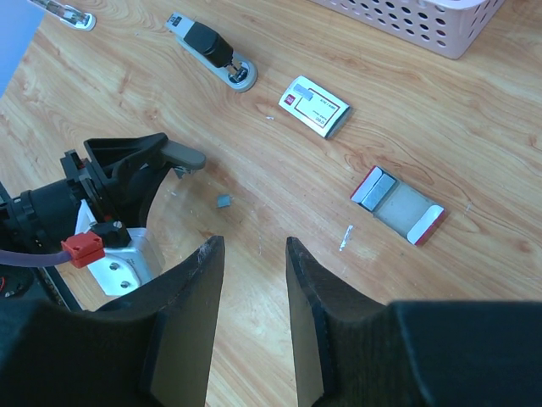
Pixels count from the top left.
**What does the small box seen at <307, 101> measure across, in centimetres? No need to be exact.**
Around 4 cm across.

